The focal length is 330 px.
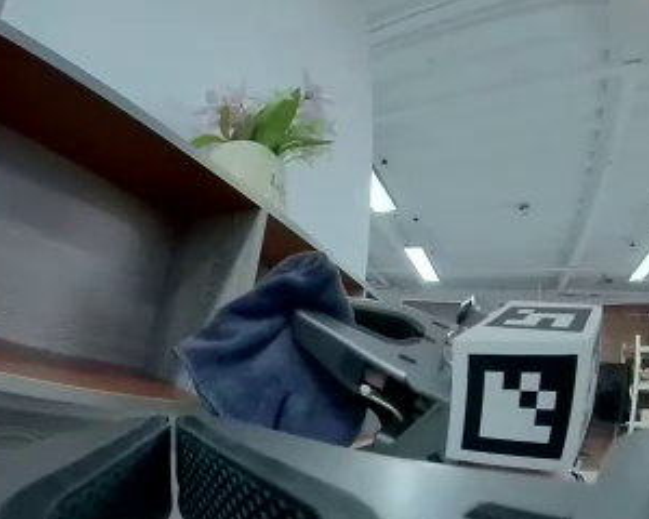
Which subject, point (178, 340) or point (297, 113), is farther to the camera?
point (297, 113)

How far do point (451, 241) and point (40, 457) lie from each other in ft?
14.815

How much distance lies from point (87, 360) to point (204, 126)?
1.116 ft

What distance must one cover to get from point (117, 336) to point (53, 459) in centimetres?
30.5

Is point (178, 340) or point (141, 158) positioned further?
point (178, 340)

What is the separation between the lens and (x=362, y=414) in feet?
0.803

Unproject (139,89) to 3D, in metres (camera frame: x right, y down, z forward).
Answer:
(-0.215, -0.223, 0.338)

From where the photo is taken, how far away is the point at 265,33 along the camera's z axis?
0.609 m

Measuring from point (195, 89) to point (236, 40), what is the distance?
181 millimetres

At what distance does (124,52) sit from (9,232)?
0.277m

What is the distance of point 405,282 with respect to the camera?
211.77 inches

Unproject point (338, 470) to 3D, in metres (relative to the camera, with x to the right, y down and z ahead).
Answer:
(0.007, 0.050, 0.076)

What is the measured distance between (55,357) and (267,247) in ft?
0.989

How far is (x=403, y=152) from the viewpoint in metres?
2.842

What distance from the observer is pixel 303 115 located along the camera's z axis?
396 mm

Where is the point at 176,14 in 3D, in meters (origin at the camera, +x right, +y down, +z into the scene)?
(-0.190, -0.387, 0.398)

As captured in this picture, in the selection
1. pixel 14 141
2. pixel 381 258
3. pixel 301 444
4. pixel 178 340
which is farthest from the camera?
pixel 381 258

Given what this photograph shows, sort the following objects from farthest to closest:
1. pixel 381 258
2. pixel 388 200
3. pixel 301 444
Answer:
pixel 381 258, pixel 388 200, pixel 301 444

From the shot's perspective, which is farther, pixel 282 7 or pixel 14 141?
pixel 282 7

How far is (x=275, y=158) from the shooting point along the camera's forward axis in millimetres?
390

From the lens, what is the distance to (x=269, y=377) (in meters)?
0.231

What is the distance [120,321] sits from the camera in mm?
311

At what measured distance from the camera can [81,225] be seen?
0.886ft
